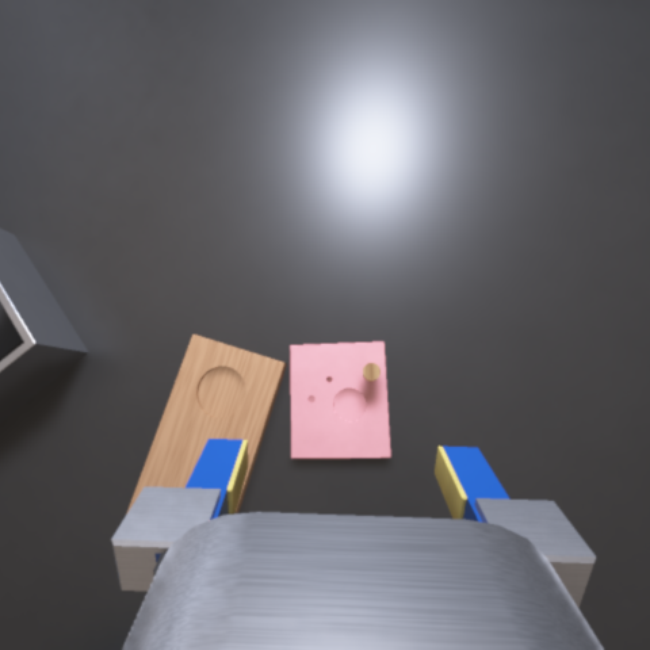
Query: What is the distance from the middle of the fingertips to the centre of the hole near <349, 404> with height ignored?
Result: 17 millimetres
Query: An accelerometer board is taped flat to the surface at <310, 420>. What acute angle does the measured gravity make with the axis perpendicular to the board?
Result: 0 degrees
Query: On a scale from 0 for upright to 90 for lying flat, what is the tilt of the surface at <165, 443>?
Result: 90 degrees
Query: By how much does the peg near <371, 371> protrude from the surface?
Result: 23 millimetres
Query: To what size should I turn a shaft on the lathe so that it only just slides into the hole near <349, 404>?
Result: 30 millimetres
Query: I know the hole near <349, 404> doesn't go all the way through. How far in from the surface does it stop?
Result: 4 millimetres
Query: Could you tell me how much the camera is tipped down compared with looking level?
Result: 78 degrees
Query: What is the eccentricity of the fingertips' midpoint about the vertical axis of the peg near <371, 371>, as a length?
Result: 48 millimetres
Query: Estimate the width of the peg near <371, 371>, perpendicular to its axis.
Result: 15 millimetres
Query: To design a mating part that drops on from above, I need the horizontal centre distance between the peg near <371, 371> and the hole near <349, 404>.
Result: 35 millimetres
